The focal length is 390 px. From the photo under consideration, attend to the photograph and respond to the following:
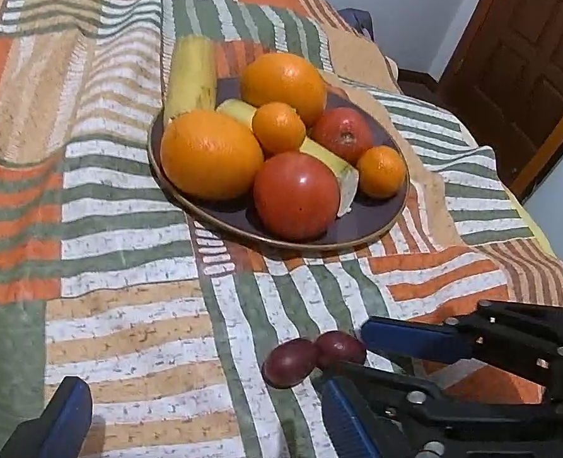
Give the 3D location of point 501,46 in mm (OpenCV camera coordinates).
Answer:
(1204, -989, 1656)

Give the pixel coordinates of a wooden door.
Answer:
(554, 14)

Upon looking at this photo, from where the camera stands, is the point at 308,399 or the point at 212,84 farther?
the point at 212,84

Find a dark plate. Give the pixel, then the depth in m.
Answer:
[371, 228], 0.248 m

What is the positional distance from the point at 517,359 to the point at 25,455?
0.192 m

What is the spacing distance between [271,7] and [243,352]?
473mm

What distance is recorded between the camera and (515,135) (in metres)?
1.736

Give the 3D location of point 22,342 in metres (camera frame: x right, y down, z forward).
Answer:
(-0.123, 0.052, 0.150)

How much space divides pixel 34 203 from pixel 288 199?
0.501 feet

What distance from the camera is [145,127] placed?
273 mm

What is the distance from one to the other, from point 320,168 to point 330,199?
1.8 cm

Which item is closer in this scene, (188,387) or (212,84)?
(188,387)

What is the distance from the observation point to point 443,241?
0.959ft

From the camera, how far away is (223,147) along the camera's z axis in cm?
21.5

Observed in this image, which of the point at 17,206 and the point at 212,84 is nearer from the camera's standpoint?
the point at 17,206

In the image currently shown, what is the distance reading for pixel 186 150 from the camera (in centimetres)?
20.9

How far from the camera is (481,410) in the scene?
11.7 cm

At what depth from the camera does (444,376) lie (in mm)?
196

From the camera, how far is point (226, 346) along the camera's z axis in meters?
0.176
